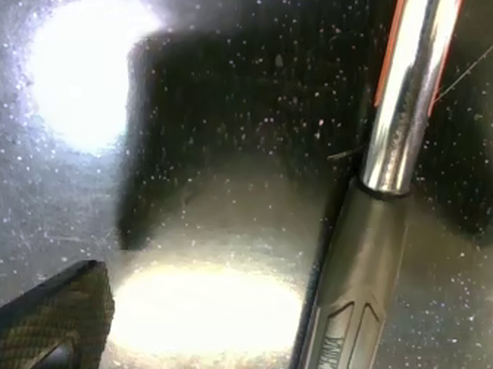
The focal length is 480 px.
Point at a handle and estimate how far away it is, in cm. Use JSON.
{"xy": [367, 244], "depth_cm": 9.0}
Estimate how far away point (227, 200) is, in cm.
10.0
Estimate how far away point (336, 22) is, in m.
0.087
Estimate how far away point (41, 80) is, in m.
0.090
